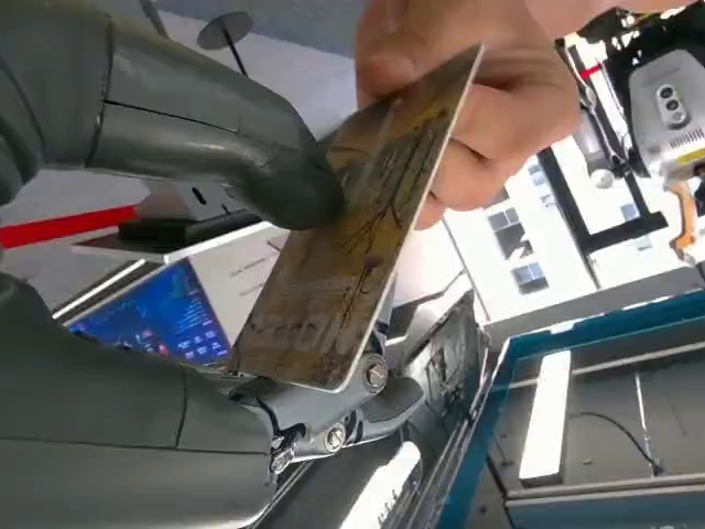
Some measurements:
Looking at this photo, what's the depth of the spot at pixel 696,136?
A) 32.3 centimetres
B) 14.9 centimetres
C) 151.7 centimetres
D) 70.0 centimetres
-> C
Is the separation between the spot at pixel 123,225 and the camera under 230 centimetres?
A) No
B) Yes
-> B
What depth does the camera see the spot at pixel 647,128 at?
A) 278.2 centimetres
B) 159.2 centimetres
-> B
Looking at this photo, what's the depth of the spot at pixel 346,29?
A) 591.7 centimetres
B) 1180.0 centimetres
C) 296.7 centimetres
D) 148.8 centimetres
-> C
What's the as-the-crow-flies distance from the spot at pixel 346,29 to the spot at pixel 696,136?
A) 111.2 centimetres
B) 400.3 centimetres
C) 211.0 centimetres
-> C
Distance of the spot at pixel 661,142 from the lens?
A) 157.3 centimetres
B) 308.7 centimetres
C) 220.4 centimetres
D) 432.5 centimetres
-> A
